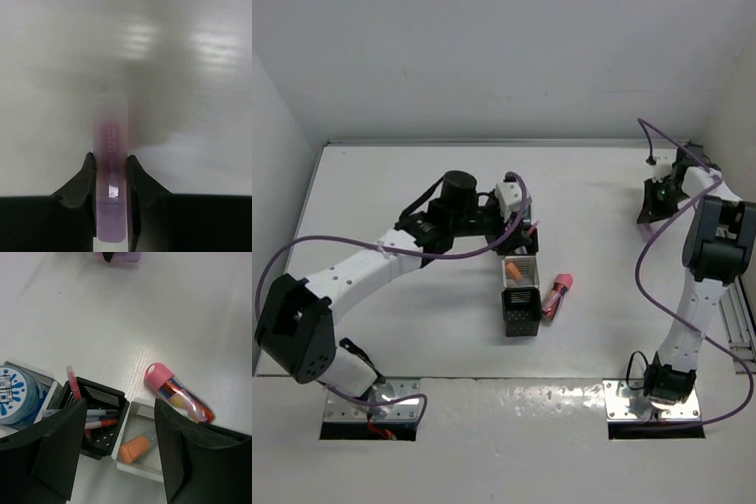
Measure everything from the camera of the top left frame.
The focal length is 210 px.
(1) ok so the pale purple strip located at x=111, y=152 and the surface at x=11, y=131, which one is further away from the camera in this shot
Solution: The surface at x=11, y=131
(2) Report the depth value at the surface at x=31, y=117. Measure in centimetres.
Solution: 16.3 cm
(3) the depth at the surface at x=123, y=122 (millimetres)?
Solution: 131 mm
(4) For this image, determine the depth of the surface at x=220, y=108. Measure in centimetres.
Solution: 13.8 cm
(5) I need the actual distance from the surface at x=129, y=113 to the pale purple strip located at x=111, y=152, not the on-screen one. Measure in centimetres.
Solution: 3.3 cm
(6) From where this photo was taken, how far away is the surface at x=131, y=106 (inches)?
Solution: 5.8 in
